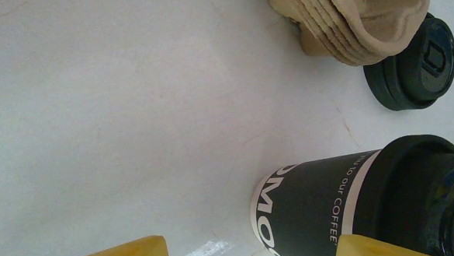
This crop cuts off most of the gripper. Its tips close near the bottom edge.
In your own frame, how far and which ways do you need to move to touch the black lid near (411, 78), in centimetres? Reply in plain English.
13.7 centimetres to the right, 0.4 centimetres up and 18.6 centimetres forward from the fingertips.
